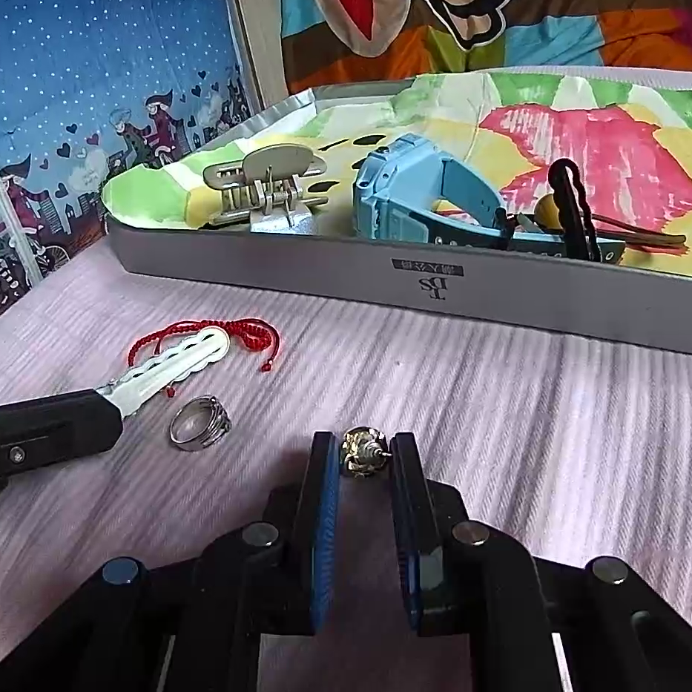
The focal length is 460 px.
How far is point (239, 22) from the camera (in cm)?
102.5
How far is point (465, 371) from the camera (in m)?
0.141
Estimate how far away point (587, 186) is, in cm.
22.1
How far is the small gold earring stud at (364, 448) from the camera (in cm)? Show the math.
True size ≈ 1.4 cm
Edge pixels: (364, 426), (364, 477)
Size in the image = 477 - 426 = 51 px
Depth = focal length × true size / size in the image = 460 × 1.4 / 51 = 12.6 cm
